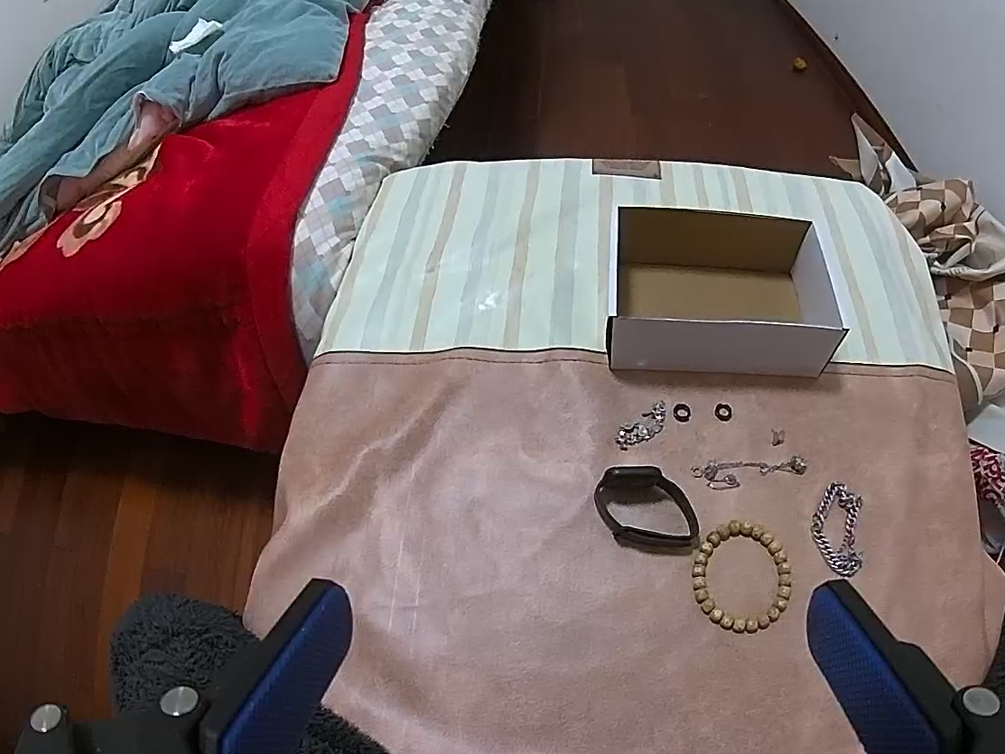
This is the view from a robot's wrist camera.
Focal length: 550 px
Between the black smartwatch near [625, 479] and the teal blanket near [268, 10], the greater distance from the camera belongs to the teal blanket.
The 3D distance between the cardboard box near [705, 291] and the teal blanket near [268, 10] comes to 31.8 inches.
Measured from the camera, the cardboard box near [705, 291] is 18.5 inches away.
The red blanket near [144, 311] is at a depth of 19.0 inches.
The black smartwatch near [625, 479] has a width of 2.6 inches.
